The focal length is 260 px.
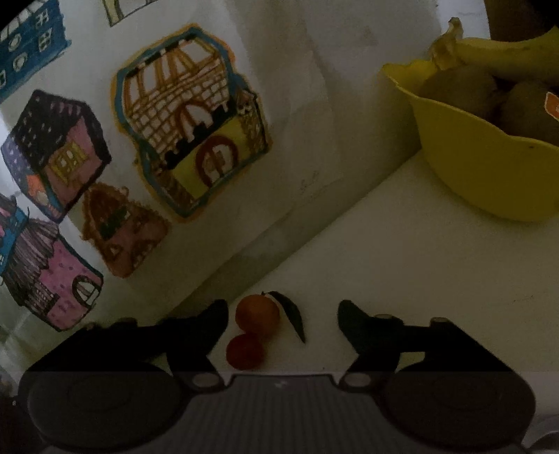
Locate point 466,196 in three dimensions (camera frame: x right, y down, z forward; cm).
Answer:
(13.9, -3.6, 15.8)

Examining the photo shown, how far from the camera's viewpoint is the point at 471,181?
0.465ft

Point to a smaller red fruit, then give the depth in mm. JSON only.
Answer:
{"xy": [244, 351], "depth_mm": 148}

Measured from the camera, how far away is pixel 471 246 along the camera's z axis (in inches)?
5.52

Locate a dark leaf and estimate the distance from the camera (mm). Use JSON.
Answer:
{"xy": [292, 313], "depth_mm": 160}

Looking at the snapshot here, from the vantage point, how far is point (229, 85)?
13.8cm

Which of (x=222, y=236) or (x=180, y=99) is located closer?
(x=180, y=99)

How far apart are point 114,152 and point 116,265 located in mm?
76

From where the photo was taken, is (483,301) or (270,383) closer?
(270,383)

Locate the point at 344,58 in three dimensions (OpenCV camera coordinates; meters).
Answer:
(0.051, -0.151, 0.168)

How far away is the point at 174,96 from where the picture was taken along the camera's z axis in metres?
0.124

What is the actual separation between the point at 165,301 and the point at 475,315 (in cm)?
21.7

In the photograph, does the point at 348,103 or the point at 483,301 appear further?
the point at 348,103

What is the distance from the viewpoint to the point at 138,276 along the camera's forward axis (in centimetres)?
16.2

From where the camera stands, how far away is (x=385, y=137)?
0.230 m

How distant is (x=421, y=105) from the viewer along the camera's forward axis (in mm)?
127

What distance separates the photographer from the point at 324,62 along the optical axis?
16.2 centimetres

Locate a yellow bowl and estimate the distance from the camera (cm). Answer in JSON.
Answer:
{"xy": [482, 175], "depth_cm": 12.7}

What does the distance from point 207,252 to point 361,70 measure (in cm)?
20.1

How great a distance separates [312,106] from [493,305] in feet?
0.609
